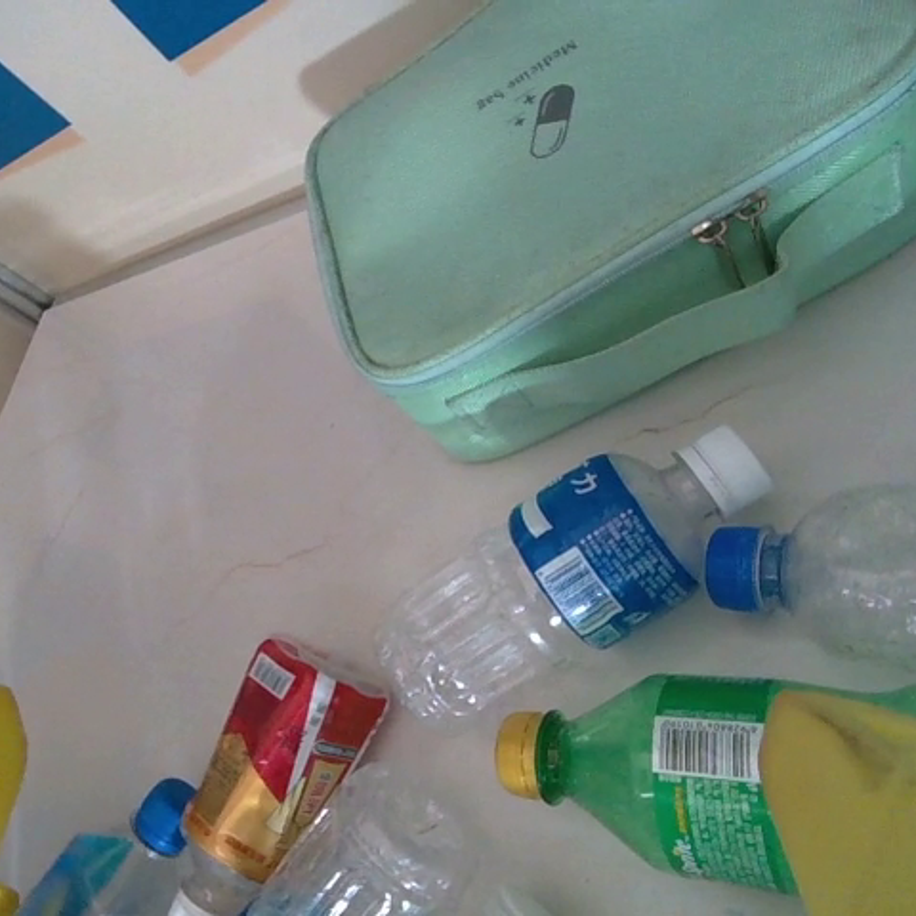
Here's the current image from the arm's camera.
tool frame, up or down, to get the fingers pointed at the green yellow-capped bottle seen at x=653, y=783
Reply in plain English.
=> In the gripper's frame, pointing straight at the green yellow-capped bottle seen at x=653, y=783 requires the gripper to move down.
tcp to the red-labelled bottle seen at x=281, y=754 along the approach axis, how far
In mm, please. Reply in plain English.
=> Depth-wise, along the approach, the red-labelled bottle seen at x=281, y=754 lies in front of the fingers by 154 millimeters.
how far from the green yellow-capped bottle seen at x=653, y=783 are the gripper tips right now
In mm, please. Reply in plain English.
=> The gap between the jaw tips and the green yellow-capped bottle seen at x=653, y=783 is about 165 millimeters.
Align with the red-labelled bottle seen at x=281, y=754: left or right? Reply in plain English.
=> To line up with the red-labelled bottle seen at x=281, y=754, the gripper must shift left.
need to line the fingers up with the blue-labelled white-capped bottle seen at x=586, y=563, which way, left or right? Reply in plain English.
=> The lateral correction needed for the blue-labelled white-capped bottle seen at x=586, y=563 is to the right.
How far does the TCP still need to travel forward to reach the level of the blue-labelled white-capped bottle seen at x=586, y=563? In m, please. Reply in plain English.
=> Looking down the gripper's axis, the fingertips are behind the blue-labelled white-capped bottle seen at x=586, y=563 by 0.152 meters.
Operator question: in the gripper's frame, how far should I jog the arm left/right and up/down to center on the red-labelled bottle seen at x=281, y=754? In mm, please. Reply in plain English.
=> Aligning the claw with the red-labelled bottle seen at x=281, y=754 in gripper coordinates takes 45 millimeters left and 179 millimeters down.
